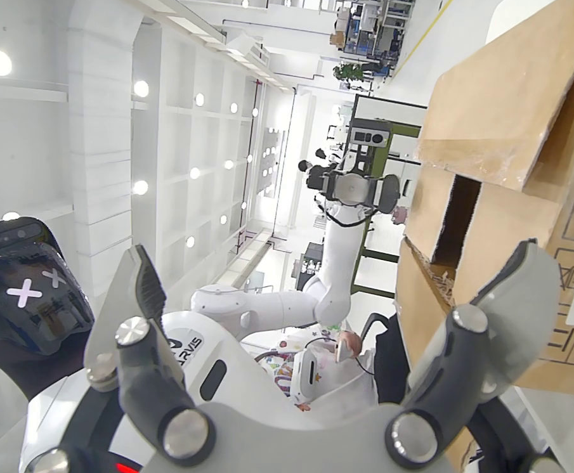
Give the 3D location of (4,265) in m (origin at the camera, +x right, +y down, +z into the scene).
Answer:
(-0.402, 0.041, 0.437)

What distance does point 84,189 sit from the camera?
433.4cm

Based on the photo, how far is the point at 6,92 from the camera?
3509 mm

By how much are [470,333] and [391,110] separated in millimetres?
1990

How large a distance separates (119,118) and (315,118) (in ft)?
12.58

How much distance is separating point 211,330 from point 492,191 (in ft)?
1.45

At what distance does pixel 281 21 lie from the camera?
519.2 cm

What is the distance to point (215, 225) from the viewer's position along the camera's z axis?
7.08 m

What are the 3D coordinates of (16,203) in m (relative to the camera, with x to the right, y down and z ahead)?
(-3.424, -0.420, 3.879)

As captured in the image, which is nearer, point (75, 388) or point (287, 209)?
point (75, 388)

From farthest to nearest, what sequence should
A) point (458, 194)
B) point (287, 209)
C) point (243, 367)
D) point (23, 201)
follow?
point (287, 209) > point (23, 201) > point (243, 367) > point (458, 194)

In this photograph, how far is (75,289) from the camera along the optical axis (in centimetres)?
51.1

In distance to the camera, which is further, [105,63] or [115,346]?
[105,63]

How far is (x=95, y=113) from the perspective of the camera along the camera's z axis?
13.867 ft

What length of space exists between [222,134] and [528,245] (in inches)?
282.75

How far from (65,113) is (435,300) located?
17.469 ft

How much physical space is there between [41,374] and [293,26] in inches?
242.15

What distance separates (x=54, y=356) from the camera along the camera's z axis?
1.502 feet

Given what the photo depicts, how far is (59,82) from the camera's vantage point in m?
4.06

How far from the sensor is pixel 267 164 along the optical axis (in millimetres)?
7572

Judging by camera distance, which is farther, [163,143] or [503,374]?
[163,143]

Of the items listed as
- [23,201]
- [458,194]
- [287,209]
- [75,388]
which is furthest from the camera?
[287,209]

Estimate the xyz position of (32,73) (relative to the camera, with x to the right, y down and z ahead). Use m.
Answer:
(-3.229, -2.045, 3.757)
